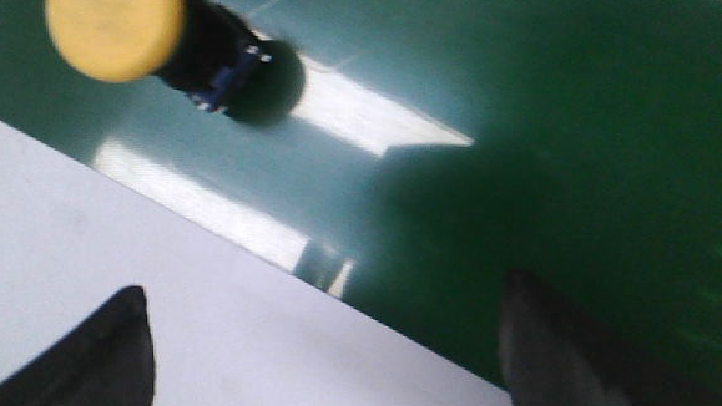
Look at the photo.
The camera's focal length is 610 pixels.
The sideways correction needed to align the end effector with the yellow button at (116, 16) is 2 inches left.
To be level with the yellow button at (116, 16), the gripper must still advance 2 inches.
In the tool frame, the yellow button at (116, 16)'s up/down displacement from the approach line is 2 inches up.
